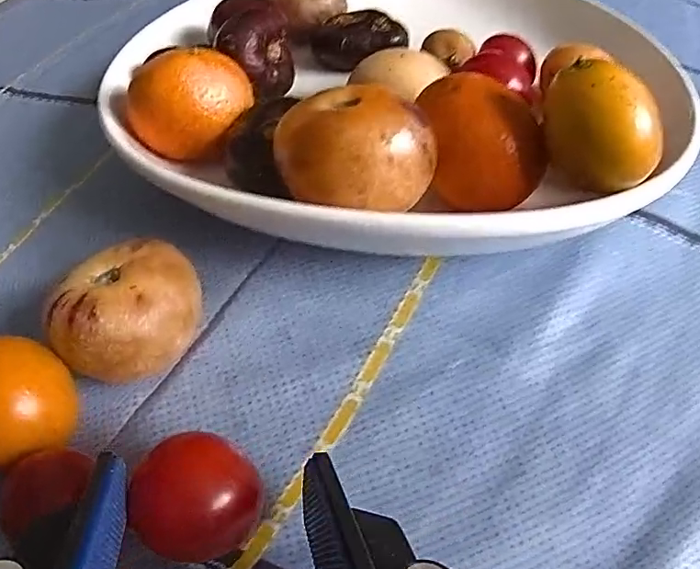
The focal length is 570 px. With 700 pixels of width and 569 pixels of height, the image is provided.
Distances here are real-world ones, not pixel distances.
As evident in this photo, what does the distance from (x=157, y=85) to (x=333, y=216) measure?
9.2 centimetres

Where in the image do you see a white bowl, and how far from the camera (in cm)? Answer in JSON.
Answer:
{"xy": [673, 178], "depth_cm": 15.6}

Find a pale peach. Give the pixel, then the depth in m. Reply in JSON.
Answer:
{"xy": [127, 307], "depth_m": 0.138}

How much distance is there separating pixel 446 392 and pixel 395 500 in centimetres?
3.4

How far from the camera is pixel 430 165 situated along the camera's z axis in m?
0.148

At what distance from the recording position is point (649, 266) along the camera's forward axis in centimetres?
18.0

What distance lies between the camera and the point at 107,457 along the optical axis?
0.104 meters

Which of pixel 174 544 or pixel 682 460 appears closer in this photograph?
pixel 174 544

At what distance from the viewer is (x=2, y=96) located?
0.314m

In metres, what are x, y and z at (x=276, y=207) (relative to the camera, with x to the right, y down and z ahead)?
(-0.019, -0.020, 0.146)

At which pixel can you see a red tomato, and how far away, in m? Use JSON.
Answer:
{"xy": [196, 495], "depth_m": 0.107}

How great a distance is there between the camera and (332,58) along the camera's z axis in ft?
0.828

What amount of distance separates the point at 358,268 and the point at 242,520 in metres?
0.094

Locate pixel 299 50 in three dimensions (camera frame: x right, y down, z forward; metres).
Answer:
(-0.022, -0.124, 0.282)

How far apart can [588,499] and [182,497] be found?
0.100 meters

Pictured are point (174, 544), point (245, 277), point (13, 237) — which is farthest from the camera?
point (13, 237)

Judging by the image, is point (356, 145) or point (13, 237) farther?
point (13, 237)

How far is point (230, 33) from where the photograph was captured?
8.51 inches

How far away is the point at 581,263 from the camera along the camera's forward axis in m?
0.181

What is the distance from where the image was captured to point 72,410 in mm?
132
